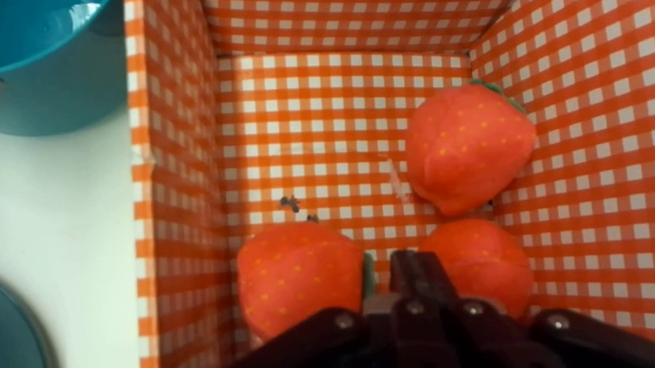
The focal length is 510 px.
**Can you tell whether the orange toy at (472, 135) is broader than 0.077 metres?
[1] No [2] Yes**
1

